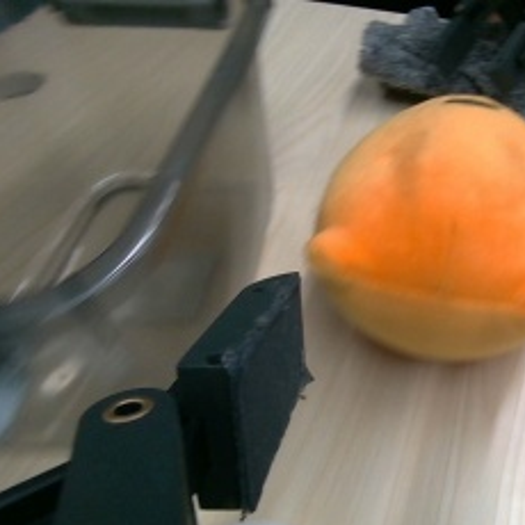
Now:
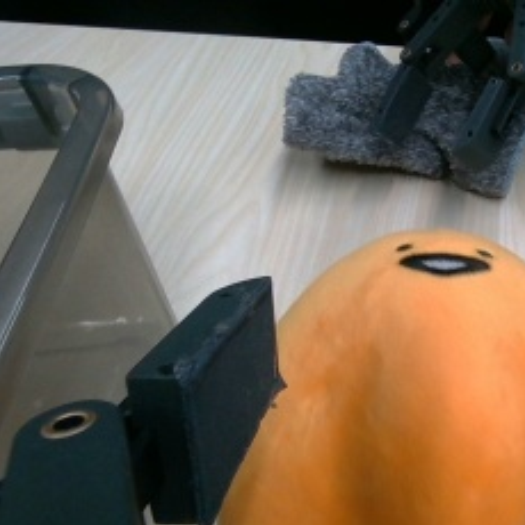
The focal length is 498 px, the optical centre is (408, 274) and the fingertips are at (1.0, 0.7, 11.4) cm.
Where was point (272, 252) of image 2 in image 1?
[339, 150]
